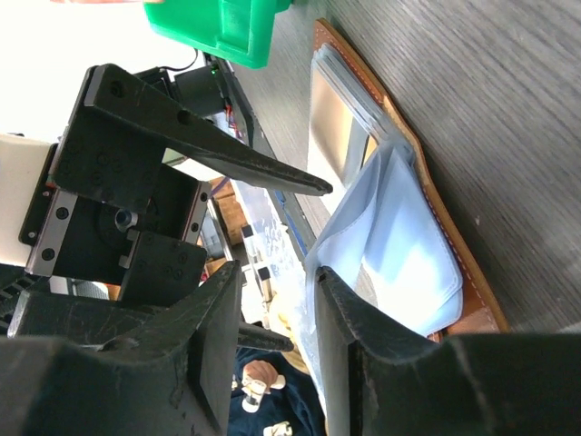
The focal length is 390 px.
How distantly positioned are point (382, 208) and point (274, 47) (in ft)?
0.587

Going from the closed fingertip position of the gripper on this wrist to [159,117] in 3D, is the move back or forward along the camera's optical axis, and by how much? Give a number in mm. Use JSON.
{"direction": "forward", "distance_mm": 37}

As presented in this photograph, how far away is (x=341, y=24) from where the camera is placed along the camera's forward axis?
0.176m

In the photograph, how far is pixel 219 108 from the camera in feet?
1.714

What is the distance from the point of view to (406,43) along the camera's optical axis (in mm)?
136

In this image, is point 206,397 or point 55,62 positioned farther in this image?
point 55,62

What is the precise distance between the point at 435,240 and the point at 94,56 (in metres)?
0.802

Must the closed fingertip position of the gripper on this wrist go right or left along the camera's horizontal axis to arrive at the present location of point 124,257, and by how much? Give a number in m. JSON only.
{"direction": "left", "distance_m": 0.085}

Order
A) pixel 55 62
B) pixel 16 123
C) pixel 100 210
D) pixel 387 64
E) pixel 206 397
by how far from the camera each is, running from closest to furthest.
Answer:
pixel 206 397 < pixel 387 64 < pixel 100 210 < pixel 55 62 < pixel 16 123

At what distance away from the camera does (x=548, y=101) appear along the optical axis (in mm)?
92

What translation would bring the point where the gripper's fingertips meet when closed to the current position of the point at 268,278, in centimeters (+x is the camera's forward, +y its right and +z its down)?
(75.0, -4.6, 11.8)

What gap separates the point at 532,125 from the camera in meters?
0.099

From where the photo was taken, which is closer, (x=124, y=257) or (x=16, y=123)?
(x=124, y=257)

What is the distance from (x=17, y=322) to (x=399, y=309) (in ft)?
0.522

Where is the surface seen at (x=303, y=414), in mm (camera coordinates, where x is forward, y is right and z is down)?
(1085, 37, 549)

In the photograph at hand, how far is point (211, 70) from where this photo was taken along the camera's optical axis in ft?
1.661

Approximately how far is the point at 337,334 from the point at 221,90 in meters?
0.470

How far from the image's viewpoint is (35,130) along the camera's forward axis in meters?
0.846

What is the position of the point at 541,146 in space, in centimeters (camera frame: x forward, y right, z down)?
(9.8, 6.3, -1.8)

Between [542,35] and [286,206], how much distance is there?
363 mm

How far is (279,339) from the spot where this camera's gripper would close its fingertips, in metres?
0.061

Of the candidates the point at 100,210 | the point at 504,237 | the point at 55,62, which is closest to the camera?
the point at 504,237

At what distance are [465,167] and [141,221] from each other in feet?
0.552

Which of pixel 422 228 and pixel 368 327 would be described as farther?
pixel 422 228

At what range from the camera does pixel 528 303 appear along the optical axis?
12.2 centimetres

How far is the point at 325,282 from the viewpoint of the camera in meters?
0.117

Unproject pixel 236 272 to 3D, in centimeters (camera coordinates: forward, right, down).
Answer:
(12.8, -1.8, 1.8)
